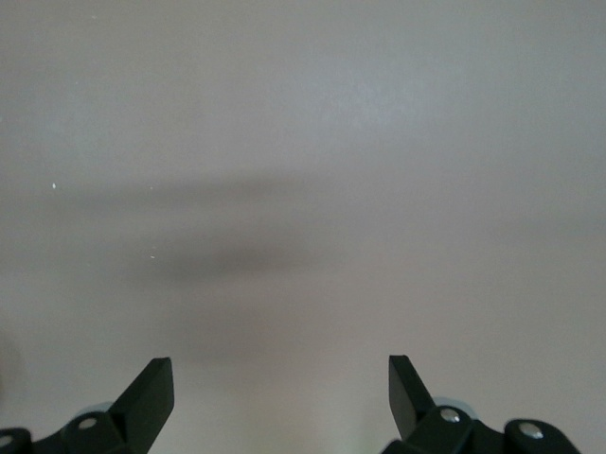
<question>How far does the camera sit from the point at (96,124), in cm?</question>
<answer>About 47.0 cm</answer>
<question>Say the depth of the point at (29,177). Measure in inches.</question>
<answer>About 19.1 in</answer>
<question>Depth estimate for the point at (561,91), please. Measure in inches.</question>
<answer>About 18.0 in</answer>
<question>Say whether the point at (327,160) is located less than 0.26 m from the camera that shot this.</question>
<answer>No</answer>
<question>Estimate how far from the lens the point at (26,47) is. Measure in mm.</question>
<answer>About 448 mm</answer>
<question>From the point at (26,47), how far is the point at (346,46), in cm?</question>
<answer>About 39.2 cm</answer>
